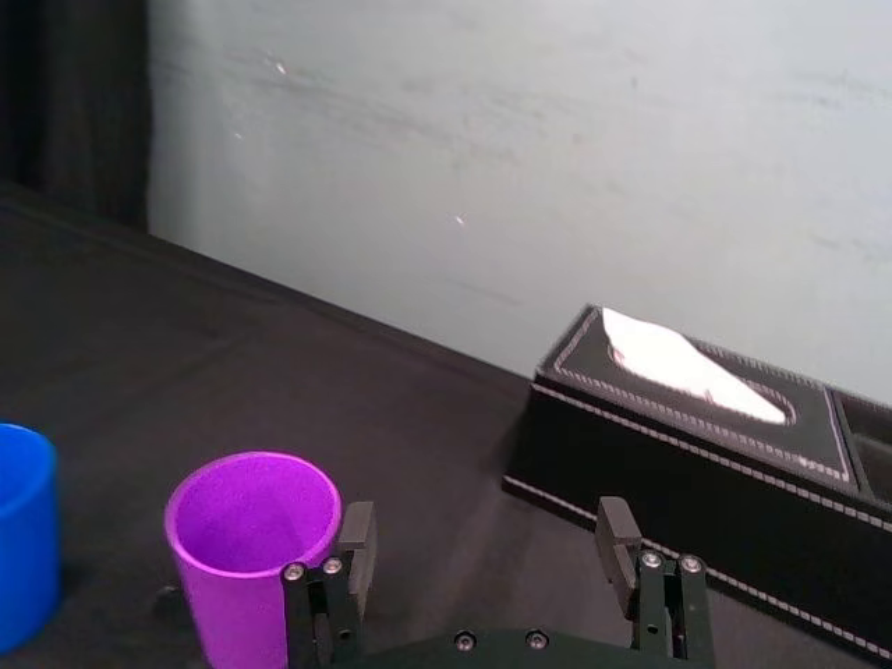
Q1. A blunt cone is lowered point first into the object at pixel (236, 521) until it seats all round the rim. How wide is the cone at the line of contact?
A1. 6.0 cm

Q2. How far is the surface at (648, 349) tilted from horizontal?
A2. 27°

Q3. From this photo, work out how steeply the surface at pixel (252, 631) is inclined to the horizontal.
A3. 82°

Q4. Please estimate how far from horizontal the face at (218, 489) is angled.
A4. 85°

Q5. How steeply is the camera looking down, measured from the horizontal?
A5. 28°

